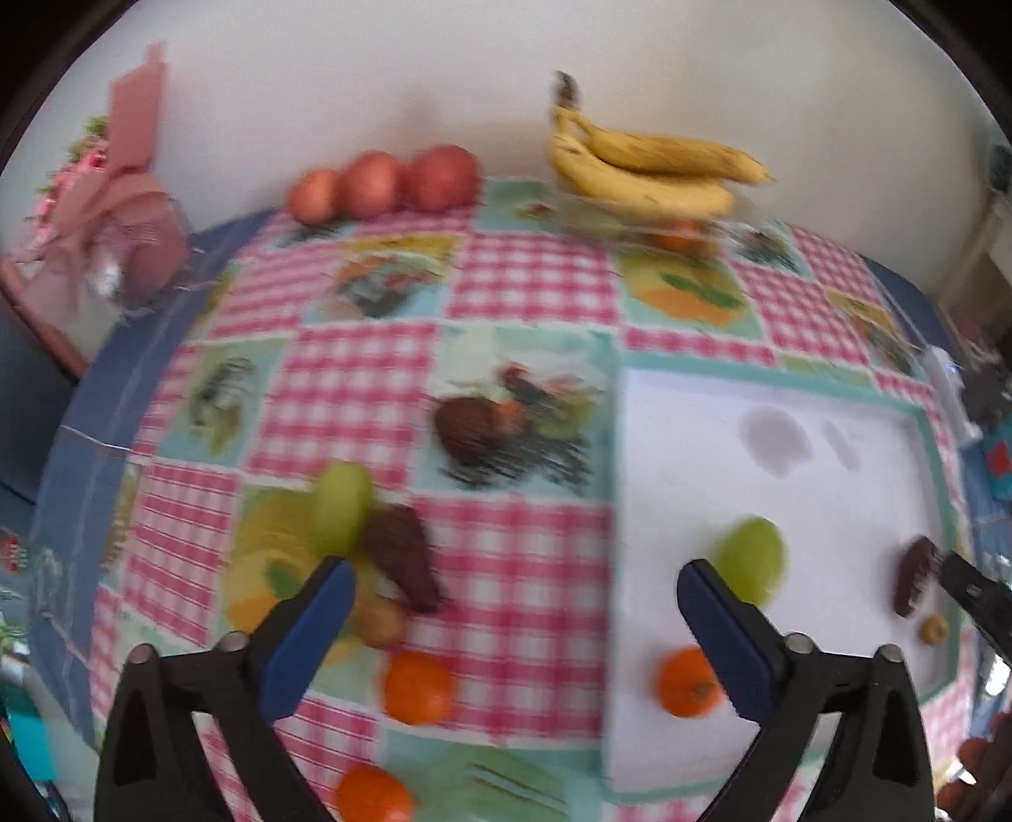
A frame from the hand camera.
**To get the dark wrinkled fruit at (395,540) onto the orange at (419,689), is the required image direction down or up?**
down

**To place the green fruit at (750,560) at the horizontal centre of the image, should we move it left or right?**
left

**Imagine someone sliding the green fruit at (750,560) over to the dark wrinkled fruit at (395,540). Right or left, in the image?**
left

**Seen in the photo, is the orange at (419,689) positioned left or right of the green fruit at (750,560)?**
left

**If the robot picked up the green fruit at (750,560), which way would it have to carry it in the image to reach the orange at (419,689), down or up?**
down

